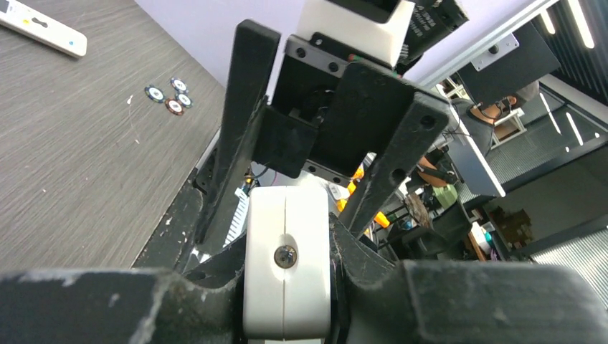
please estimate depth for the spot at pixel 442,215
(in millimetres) about 2659 millimetres
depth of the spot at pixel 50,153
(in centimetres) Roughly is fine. about 38 centimetres
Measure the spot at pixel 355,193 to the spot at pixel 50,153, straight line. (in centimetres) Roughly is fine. about 40 centimetres
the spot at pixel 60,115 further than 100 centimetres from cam no
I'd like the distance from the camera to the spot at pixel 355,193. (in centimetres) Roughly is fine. about 18 centimetres
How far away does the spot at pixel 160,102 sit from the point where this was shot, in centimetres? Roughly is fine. about 58 centimetres
